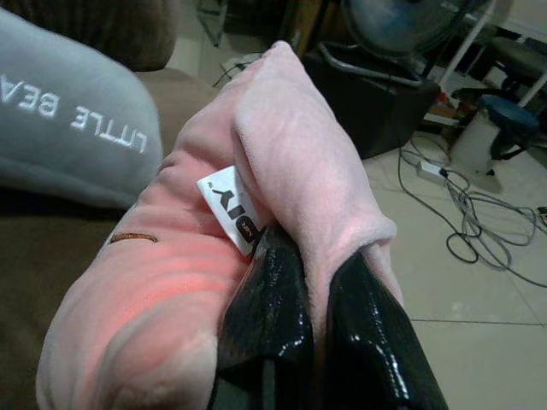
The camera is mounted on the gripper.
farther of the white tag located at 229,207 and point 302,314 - The white tag located at 229,207.
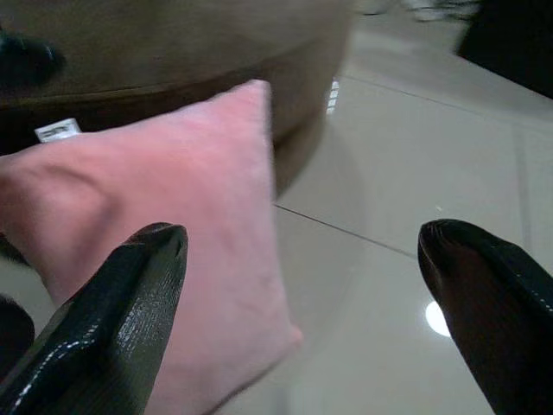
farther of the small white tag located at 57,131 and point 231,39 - Point 231,39.
